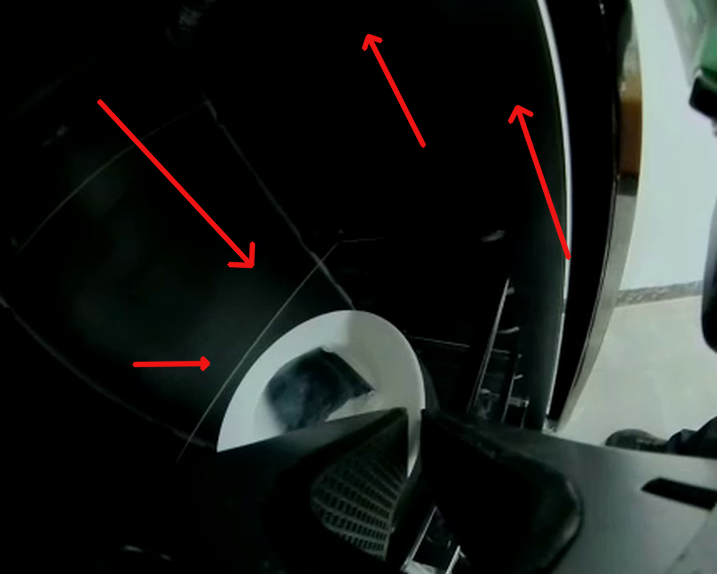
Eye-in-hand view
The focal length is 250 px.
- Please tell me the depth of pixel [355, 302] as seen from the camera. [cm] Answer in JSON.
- {"result_cm": 39.6}
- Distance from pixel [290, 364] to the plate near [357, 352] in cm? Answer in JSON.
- {"result_cm": 4.9}
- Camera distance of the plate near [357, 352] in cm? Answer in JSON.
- {"result_cm": 15.1}
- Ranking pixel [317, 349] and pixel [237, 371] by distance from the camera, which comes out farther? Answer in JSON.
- {"result": "pixel [237, 371]"}
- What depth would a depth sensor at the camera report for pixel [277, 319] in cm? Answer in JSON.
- {"result_cm": 30.7}
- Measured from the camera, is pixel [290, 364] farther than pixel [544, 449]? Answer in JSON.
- {"result": true}
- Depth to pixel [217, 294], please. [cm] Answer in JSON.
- {"result_cm": 25.9}
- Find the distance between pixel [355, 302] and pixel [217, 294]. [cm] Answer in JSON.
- {"result_cm": 20.1}
